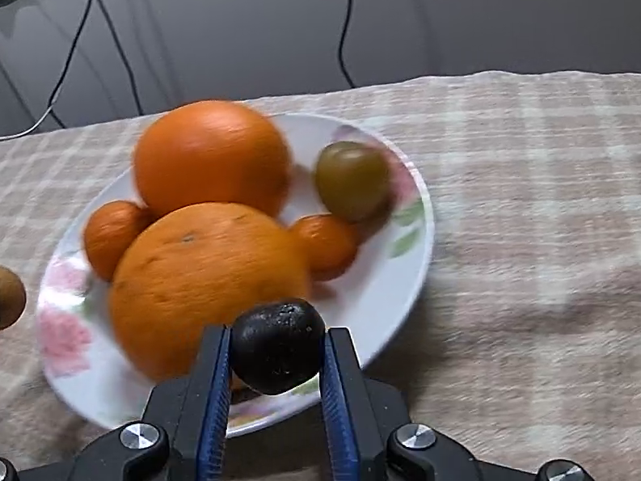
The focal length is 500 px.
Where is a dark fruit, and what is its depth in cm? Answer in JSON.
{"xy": [277, 341], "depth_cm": 11.3}
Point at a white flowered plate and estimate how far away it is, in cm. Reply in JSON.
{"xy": [377, 293], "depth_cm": 17.6}
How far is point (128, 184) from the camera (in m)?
0.265
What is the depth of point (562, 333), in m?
0.162
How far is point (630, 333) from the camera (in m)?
0.150
